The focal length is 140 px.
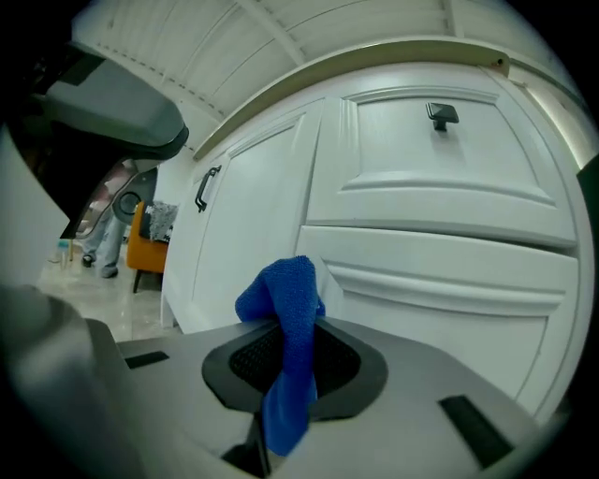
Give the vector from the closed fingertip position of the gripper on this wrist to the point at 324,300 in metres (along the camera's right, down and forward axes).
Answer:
(0.027, -0.007, 0.002)

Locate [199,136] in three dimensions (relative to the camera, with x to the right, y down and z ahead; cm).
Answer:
(-249.8, -271.9, 259.3)

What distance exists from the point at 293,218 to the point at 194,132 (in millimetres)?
4410

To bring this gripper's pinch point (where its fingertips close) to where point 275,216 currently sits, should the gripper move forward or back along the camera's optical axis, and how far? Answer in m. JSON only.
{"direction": "forward", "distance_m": 0.054}

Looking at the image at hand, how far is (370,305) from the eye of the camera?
0.09 m

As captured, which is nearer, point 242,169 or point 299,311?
point 299,311

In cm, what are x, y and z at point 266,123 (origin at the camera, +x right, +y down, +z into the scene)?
(-6.9, -25.6, 24.0)

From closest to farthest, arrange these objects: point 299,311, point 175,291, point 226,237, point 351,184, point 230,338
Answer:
point 230,338 < point 299,311 < point 351,184 < point 226,237 < point 175,291

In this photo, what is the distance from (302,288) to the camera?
0.286ft

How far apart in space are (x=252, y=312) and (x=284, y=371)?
4.9 cm

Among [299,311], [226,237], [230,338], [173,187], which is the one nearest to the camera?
[230,338]

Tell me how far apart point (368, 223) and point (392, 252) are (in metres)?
0.03

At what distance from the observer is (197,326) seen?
0.22 metres

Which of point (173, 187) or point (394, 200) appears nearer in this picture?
point (394, 200)

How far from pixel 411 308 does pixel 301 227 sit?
0.364ft

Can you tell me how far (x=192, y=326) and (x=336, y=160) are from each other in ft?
1.28

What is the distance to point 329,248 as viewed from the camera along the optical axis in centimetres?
11.4

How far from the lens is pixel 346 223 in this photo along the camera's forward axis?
111 mm

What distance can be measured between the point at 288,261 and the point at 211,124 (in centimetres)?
391.0

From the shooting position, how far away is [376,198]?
0.330ft

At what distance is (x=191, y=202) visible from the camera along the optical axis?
0.40 m

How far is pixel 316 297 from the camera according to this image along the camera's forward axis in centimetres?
9.0

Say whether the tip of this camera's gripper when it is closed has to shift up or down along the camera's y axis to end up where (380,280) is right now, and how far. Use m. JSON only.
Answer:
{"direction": "up", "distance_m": 0.028}

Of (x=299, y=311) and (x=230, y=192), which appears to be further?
(x=230, y=192)

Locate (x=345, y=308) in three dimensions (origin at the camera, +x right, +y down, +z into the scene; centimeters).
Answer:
(3.6, 5.0, 10.1)

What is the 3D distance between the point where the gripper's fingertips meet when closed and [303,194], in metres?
0.11

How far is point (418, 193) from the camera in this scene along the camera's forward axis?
0.274 feet
